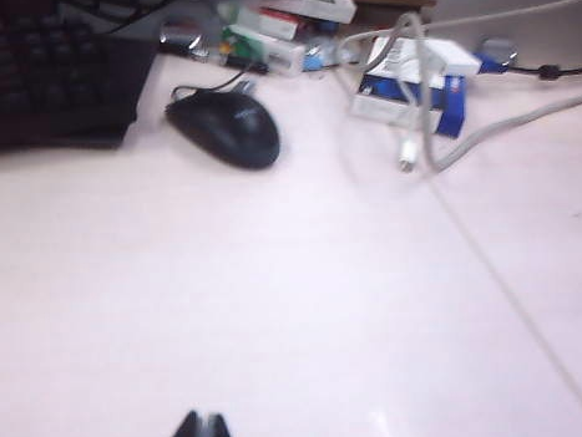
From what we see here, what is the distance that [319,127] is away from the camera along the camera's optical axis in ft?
1.61

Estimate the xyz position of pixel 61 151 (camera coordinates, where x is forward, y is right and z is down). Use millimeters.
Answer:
(404, -168, -49)

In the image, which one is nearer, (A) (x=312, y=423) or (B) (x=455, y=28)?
(A) (x=312, y=423)

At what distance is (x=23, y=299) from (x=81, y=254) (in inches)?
1.67

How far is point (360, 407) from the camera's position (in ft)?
0.88

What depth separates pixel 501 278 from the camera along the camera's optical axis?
0.36m

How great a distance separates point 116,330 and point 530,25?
0.59 m

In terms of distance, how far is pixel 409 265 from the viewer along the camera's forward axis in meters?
0.35

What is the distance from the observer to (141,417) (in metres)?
0.25

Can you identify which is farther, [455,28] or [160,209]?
[455,28]

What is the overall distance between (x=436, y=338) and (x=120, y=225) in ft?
0.64

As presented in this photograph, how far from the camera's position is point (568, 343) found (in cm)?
32.0

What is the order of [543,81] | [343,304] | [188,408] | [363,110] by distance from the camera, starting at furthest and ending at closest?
[543,81], [363,110], [343,304], [188,408]

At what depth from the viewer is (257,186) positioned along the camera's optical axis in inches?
15.83

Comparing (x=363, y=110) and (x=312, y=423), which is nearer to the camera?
(x=312, y=423)

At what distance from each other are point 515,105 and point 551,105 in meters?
0.04

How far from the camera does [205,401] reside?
0.26 metres

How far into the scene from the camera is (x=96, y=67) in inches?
16.72

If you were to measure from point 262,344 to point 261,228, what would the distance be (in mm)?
95

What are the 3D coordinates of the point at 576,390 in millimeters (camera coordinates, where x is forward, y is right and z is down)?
(293, 141, 85)

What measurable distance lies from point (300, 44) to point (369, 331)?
1.339 feet

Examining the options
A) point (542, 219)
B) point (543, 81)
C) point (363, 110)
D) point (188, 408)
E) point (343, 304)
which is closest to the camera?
point (188, 408)

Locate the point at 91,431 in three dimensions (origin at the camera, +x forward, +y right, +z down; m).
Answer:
(0.238, -0.084, 0.089)
